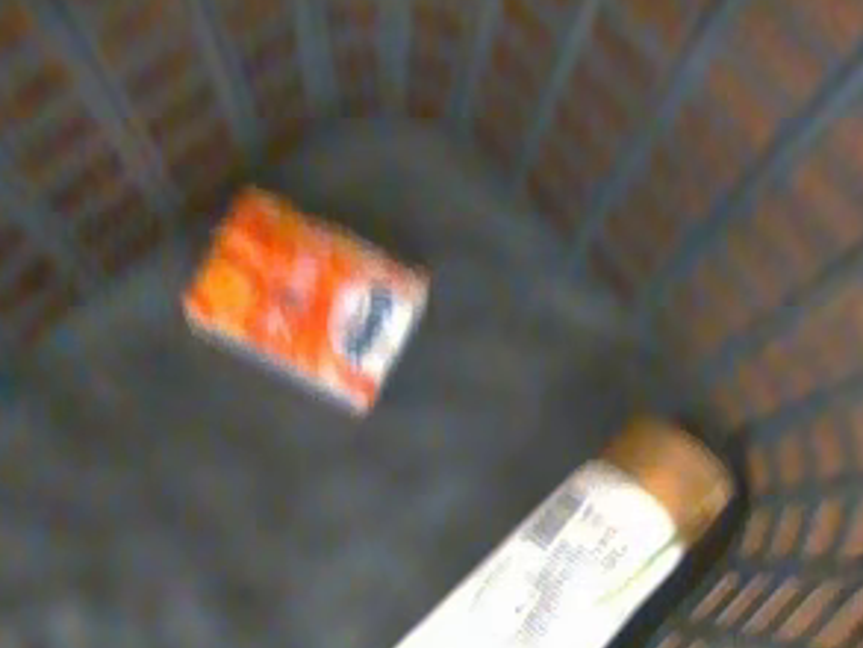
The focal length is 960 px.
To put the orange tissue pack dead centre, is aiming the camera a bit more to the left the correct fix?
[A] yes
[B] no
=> A
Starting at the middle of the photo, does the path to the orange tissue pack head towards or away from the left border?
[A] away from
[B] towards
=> B
